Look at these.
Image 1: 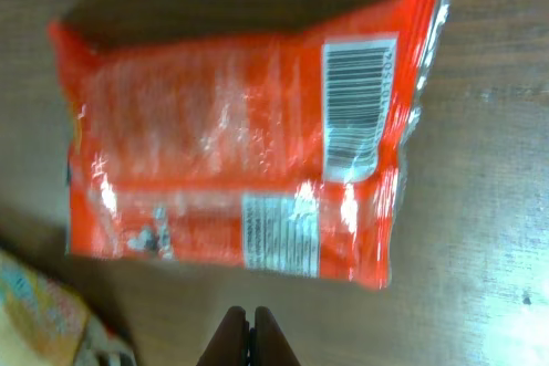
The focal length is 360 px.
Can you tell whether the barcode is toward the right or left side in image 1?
right
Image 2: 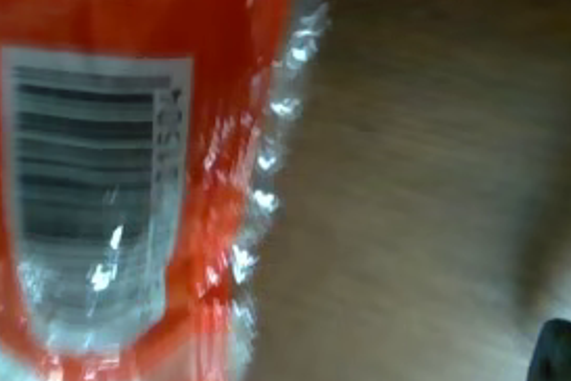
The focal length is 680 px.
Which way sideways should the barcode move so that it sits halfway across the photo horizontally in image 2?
right
